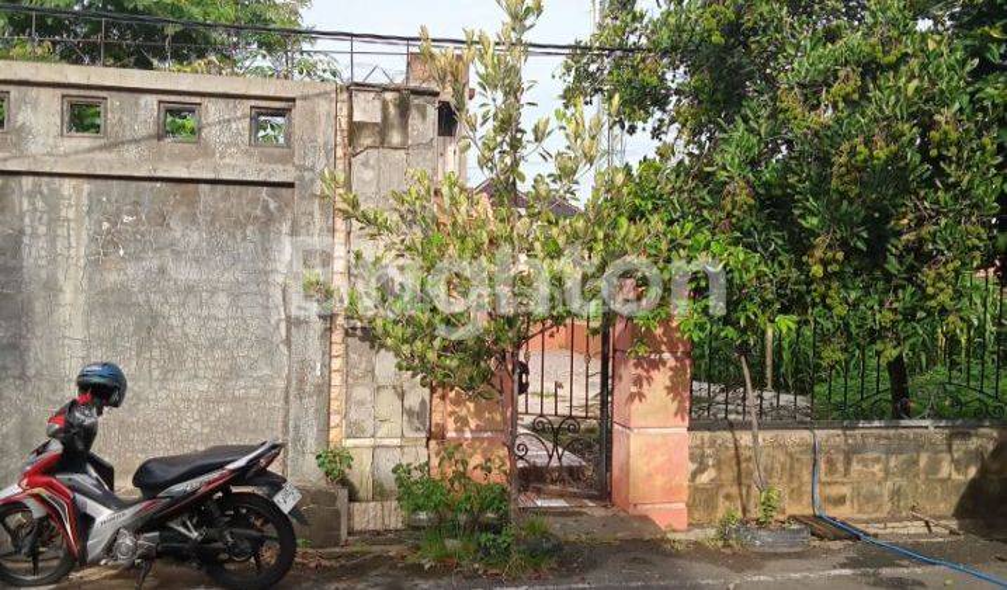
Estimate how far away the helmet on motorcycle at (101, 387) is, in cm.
548.4
